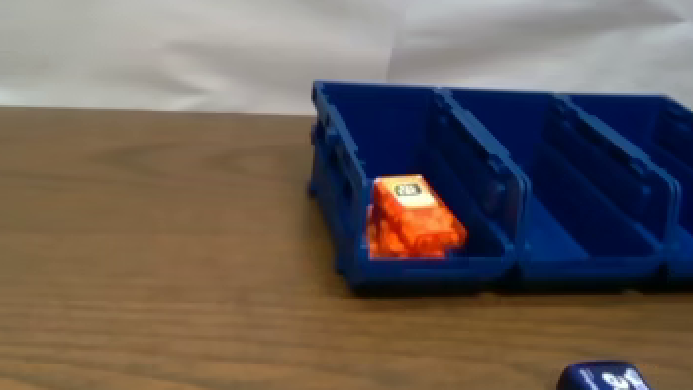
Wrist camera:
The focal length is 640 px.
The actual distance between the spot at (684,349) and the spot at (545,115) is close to 20.2 cm.
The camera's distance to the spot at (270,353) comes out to 34.6 cm.
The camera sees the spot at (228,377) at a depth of 32.7 cm.
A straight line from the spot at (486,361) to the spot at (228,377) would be 14.5 cm long.
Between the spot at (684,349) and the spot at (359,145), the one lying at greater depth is the spot at (359,145).
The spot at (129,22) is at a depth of 54.2 cm.
